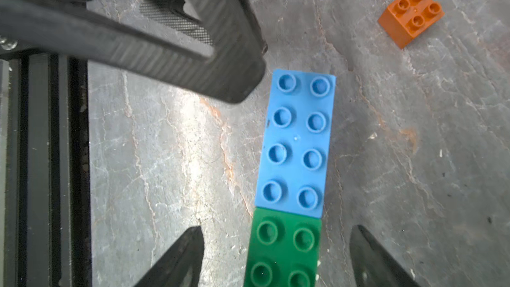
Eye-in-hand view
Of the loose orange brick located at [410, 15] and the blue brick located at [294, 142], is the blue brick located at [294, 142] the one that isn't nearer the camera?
No
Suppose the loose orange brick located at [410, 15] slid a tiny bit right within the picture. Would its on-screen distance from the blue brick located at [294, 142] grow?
Yes
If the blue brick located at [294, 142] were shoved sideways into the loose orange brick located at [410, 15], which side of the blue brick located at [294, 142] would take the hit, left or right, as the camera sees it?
Right
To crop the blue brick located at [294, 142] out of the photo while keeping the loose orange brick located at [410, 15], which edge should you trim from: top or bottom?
Bottom
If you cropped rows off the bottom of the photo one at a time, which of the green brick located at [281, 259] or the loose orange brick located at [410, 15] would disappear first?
The green brick
